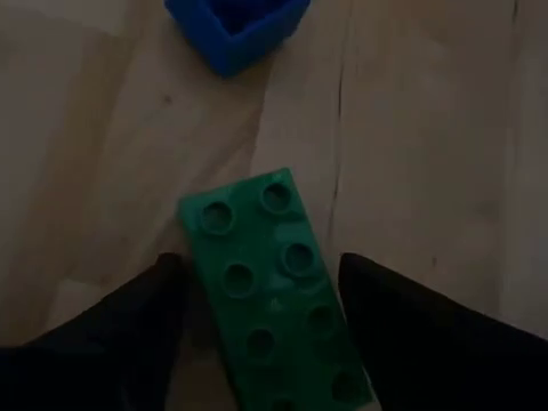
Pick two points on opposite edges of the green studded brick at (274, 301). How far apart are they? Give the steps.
Physical span: about 3.2 cm
Edges: (215, 324), (330, 281)
Span in pixels = sqrt((330 - 215)^2 + (324 - 281)^2) = 123 px
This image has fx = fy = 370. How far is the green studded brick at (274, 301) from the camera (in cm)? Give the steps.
Distance from the camera = focal length * physical span / span in pixels = 370 * 3.2 / 123 = 9.6 cm
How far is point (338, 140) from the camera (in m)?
0.12
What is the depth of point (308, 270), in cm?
9.7
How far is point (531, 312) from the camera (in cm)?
12.1
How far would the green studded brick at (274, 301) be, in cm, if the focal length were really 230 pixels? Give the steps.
Distance from the camera = focal length * physical span / span in pixels = 230 * 3.2 / 123 = 6.0 cm
